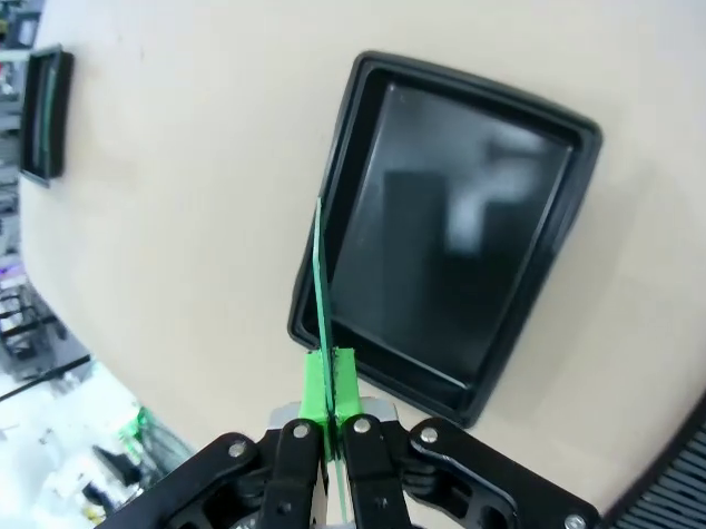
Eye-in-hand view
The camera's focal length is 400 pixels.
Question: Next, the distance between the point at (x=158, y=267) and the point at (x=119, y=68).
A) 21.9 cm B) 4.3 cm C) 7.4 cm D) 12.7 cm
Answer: A)

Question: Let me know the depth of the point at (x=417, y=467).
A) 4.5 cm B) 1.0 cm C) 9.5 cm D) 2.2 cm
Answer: C)

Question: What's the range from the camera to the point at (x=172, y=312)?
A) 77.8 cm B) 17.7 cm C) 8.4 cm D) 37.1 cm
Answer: D)

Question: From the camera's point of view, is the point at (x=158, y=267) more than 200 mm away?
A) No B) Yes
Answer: B)

